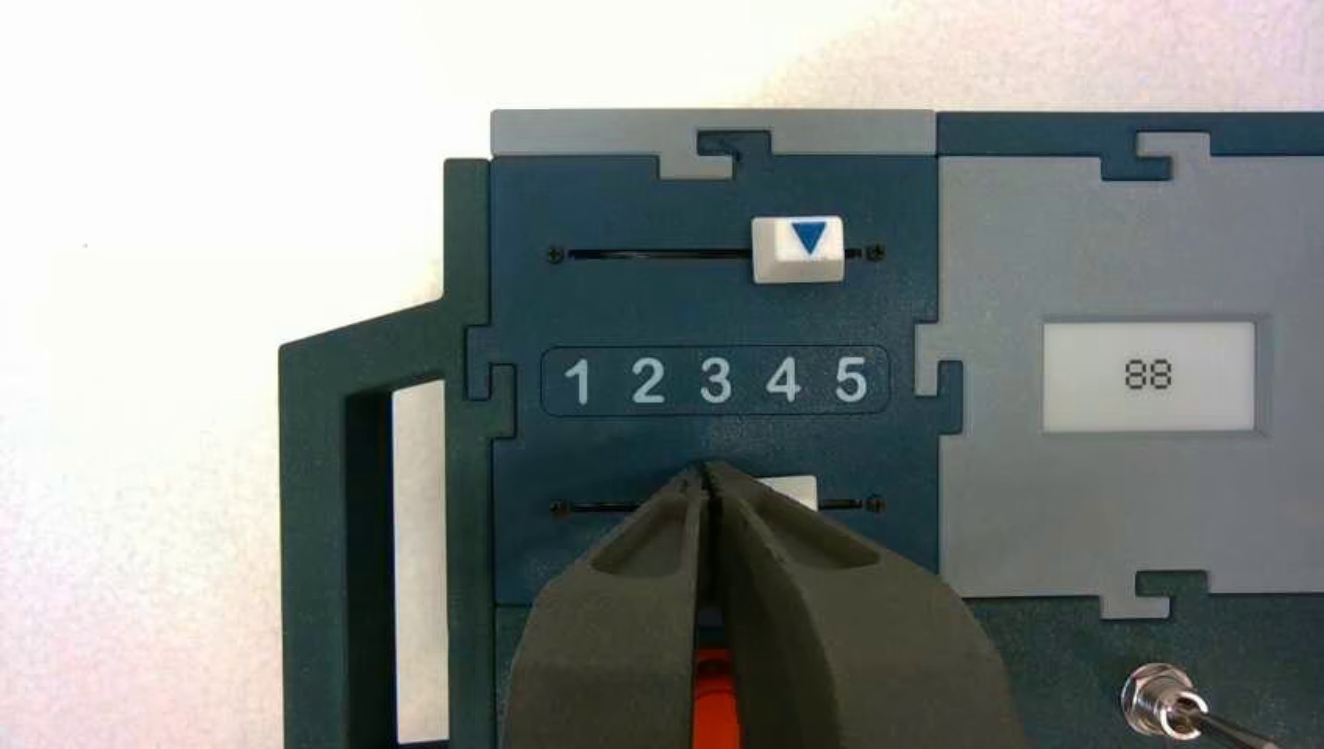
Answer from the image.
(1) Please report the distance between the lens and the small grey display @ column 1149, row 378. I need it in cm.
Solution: 15.4 centimetres
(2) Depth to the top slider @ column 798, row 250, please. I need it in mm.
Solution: 137 millimetres
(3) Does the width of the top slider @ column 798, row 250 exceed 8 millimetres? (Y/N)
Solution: Y
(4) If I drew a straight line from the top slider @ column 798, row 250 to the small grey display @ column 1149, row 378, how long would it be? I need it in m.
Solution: 0.090 metres
